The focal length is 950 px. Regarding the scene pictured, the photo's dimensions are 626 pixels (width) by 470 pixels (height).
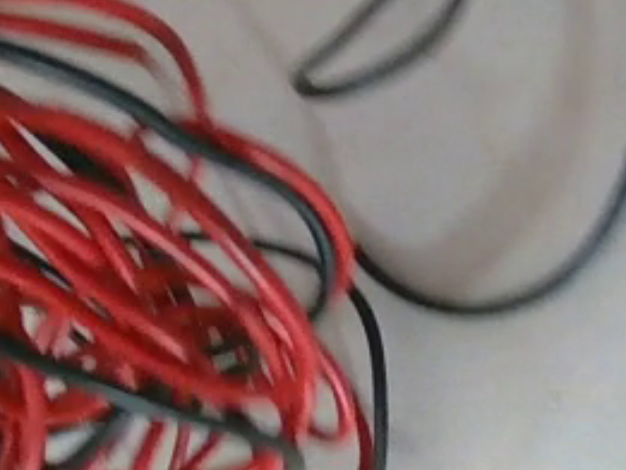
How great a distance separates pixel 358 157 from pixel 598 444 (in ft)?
0.28

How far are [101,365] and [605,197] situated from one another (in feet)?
0.34

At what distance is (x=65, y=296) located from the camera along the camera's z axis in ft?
0.43

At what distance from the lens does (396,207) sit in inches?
8.58

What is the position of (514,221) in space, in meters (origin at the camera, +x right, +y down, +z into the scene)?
(0.042, -0.003, 0.197)

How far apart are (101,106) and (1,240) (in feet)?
0.53

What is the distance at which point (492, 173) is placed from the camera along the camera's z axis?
0.20 meters

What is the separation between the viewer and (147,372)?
5.50 inches

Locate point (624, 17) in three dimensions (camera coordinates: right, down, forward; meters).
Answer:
(0.060, -0.042, 0.179)

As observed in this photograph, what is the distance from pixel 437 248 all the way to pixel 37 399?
101 mm

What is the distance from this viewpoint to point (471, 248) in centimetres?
20.5

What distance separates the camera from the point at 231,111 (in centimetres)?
25.2

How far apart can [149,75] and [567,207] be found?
0.441 ft

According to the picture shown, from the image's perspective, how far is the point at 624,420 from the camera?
0.18 metres

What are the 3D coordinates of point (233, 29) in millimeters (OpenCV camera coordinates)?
(-21, -55, 250)

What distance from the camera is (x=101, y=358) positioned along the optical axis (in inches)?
5.50

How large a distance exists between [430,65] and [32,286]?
112 mm

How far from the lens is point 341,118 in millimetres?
227
